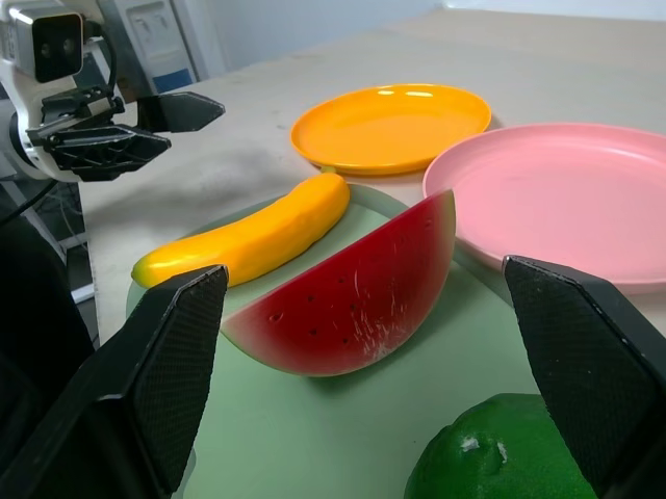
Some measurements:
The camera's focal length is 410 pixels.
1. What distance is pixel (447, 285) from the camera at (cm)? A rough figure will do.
24
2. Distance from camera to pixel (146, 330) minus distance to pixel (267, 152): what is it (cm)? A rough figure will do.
-37
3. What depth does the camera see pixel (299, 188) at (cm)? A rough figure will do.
29
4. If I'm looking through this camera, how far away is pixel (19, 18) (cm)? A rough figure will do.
23
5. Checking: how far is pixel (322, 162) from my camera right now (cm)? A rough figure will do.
37
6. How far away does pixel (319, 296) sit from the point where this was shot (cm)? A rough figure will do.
18
